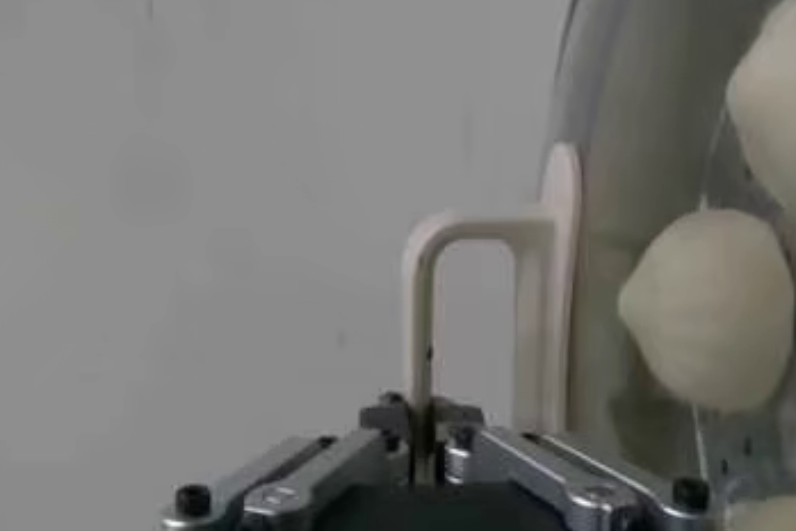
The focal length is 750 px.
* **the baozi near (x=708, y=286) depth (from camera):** 10 in.
